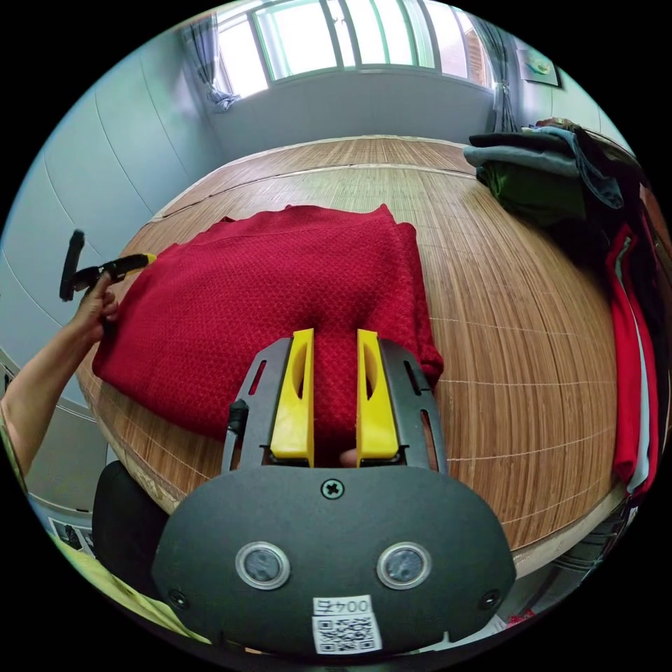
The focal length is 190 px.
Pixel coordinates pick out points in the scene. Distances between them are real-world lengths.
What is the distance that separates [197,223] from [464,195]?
0.816m

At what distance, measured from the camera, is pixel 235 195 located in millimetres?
531

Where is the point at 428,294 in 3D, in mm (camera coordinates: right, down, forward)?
(121, -62, 233)

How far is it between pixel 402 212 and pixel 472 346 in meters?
0.302

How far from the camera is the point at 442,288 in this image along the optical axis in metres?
0.236

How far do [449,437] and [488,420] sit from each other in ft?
0.160

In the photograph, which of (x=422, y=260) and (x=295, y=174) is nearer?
(x=422, y=260)

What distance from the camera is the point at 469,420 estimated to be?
159mm

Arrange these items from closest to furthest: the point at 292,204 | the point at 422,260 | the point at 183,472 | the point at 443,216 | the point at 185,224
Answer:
the point at 183,472 → the point at 422,260 → the point at 443,216 → the point at 292,204 → the point at 185,224

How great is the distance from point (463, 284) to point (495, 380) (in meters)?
0.140

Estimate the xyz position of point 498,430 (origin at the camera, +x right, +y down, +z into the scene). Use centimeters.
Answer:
(16.8, 9.1, 14.7)

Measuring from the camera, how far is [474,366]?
0.601ft

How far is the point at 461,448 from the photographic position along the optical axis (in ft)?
0.485

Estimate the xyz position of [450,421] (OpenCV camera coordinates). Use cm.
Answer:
(11.2, 7.8, 16.1)

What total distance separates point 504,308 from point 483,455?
19.5 centimetres

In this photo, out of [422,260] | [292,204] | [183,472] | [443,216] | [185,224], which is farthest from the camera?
[185,224]

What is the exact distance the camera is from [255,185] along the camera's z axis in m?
0.541

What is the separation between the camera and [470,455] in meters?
0.143

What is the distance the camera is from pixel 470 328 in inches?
8.03

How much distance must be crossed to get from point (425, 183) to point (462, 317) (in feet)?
1.508

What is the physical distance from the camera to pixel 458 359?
0.622ft

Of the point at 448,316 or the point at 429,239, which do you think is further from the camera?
the point at 429,239

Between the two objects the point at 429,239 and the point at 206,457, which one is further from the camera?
the point at 429,239
